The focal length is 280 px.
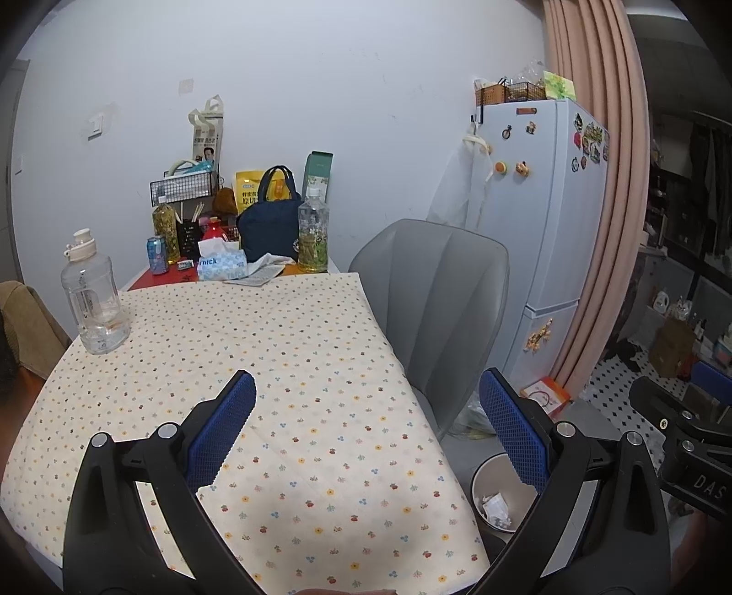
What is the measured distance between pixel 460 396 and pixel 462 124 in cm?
121.0

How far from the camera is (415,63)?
3.142 ft

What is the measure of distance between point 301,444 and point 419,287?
1.916 feet

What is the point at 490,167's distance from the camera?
1066 millimetres

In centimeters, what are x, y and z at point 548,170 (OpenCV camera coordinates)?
(68.5, -46.1, 82.1)

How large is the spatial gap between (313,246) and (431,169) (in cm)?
77.7

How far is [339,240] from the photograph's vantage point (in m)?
1.230

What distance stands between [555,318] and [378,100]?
1.253m

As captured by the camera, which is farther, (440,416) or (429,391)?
(429,391)

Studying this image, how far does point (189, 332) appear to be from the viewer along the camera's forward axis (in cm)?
46.1

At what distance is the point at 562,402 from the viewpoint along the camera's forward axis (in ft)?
3.685

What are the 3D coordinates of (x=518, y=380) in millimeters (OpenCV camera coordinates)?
(738, 420, 1177)

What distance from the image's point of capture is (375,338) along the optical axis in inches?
20.16

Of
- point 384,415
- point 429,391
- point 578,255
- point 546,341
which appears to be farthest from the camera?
point 546,341

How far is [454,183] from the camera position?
4.014 ft

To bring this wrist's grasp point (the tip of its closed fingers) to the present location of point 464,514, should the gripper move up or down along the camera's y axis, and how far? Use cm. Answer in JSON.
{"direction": "down", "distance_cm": 19.3}

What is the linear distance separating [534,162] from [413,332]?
0.815 metres

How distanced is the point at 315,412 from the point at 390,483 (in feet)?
0.447

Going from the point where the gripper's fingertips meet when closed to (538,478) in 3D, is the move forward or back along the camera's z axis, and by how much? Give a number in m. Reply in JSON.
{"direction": "back", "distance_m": 0.073}

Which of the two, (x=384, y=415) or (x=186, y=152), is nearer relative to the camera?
(x=384, y=415)

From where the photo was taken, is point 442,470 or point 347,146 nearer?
point 442,470

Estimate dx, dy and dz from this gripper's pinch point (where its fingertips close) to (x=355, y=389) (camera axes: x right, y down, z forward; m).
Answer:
(-0.015, 0.102, 0.255)

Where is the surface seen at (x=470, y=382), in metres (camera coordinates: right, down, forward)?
(0.248, 0.211, 0.609)

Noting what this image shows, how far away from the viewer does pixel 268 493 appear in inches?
8.79

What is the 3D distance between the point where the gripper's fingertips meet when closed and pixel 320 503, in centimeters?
20.4

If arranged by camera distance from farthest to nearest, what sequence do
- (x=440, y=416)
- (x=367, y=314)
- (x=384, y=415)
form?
(x=440, y=416), (x=367, y=314), (x=384, y=415)

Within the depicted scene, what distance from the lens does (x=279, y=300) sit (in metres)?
0.615
